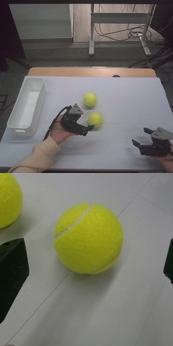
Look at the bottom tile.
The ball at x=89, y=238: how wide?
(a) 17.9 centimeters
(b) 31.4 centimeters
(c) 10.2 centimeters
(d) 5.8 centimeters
d
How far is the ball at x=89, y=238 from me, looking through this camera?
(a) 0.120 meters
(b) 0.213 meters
a
